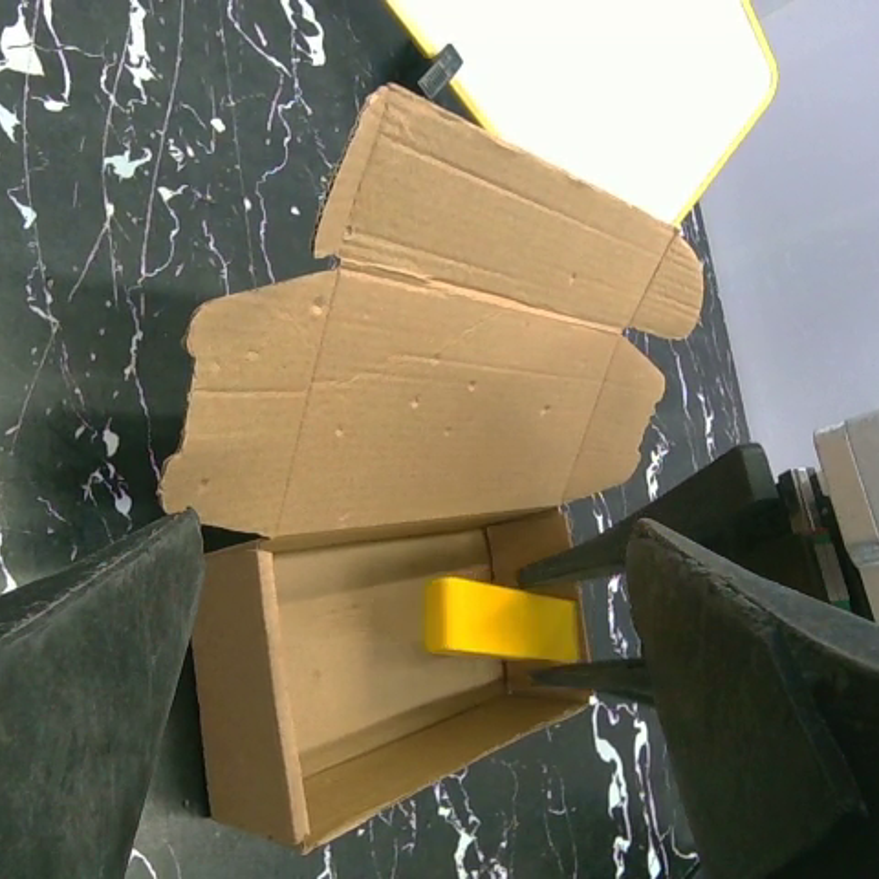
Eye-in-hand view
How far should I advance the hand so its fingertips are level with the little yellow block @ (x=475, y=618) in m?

0.053

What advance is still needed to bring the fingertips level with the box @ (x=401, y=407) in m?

0.088

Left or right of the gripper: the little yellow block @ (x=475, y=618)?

right

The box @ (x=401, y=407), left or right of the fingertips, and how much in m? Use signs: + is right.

-0.005

